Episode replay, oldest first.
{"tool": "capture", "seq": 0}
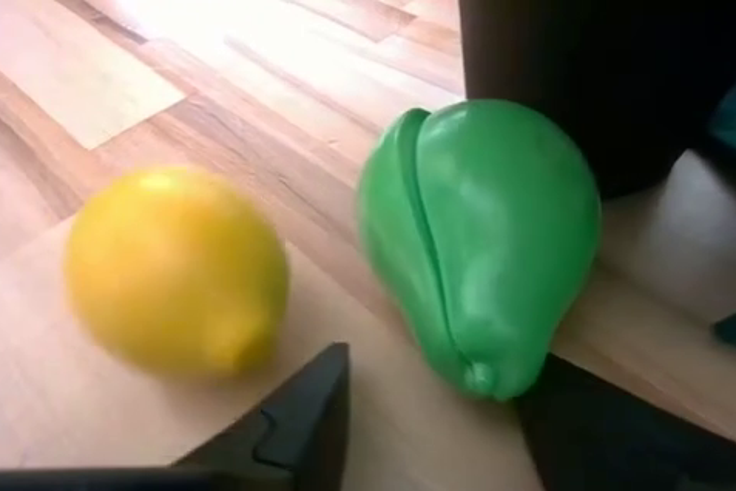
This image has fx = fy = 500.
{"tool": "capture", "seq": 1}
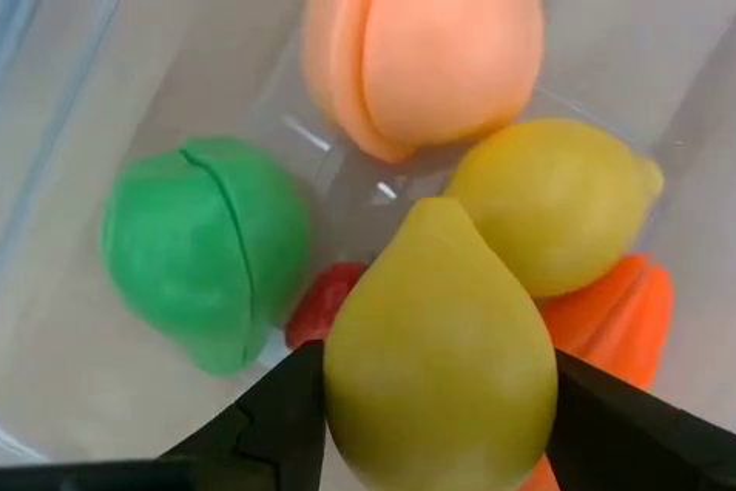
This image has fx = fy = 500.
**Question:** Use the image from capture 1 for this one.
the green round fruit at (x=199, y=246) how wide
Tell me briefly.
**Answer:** Looks like 1.9 inches.

